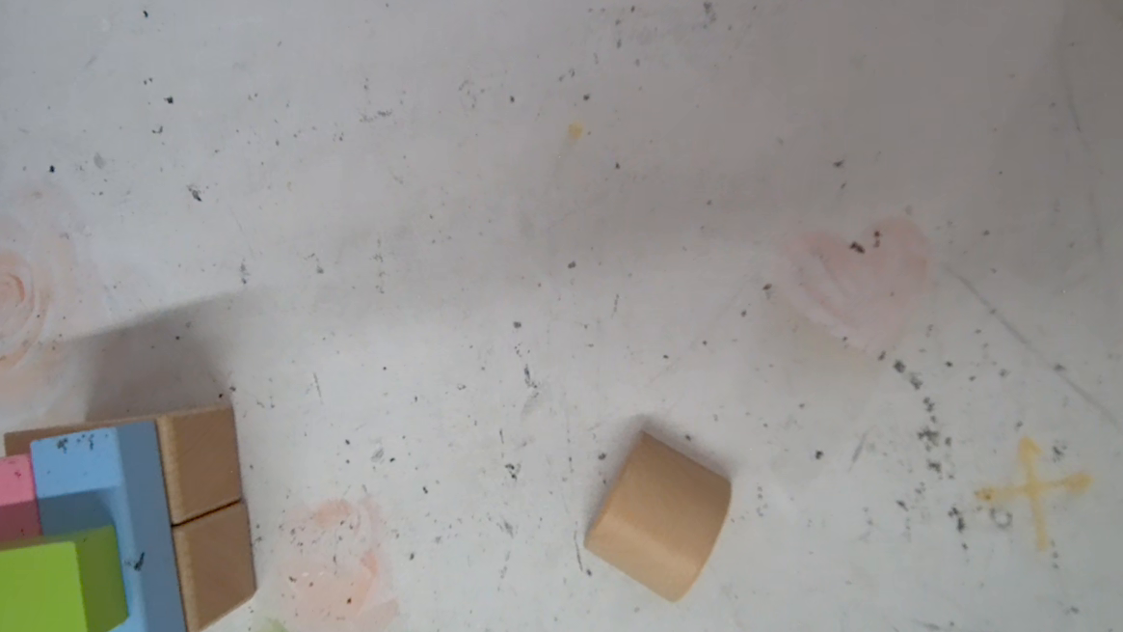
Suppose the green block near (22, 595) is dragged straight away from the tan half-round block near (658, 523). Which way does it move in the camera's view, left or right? Left
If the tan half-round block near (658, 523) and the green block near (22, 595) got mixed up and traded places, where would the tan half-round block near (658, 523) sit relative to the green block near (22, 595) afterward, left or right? Left
